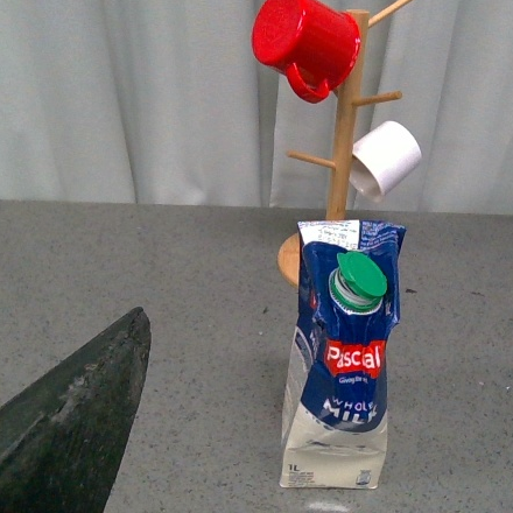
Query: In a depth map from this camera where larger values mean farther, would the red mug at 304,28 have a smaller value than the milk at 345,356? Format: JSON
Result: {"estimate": "no"}
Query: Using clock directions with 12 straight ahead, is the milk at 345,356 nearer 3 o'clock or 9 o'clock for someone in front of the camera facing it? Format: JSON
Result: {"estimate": "9 o'clock"}
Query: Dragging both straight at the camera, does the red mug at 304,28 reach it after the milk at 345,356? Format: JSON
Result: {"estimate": "yes"}
